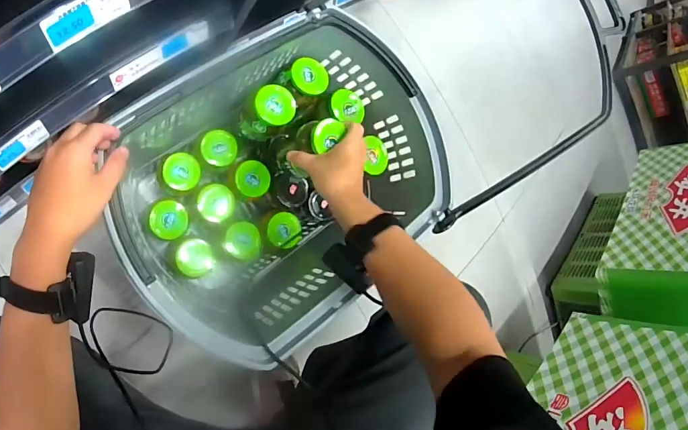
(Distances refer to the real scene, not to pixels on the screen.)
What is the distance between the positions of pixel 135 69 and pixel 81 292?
304 millimetres

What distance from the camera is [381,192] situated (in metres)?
0.76

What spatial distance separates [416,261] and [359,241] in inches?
3.62

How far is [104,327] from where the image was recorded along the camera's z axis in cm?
73.8

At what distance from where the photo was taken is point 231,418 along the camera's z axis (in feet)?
2.67

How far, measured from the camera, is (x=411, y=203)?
2.260 ft

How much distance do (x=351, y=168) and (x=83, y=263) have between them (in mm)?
340

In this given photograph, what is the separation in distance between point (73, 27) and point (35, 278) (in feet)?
0.72

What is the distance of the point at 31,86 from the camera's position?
294 mm

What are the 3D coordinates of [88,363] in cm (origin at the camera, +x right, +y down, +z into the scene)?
(-27.2, 16.7, 36.5)

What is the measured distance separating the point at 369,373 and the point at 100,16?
0.58 m

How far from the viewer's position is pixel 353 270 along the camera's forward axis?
1.658 ft

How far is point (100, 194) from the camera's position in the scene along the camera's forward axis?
318 millimetres

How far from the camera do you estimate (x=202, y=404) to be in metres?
0.78

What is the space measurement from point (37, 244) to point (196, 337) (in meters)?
0.23

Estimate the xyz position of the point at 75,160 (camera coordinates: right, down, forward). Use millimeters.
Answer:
(-229, -51, 300)

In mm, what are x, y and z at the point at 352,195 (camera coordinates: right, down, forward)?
(11, -24, 506)

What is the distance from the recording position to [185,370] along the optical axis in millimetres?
770
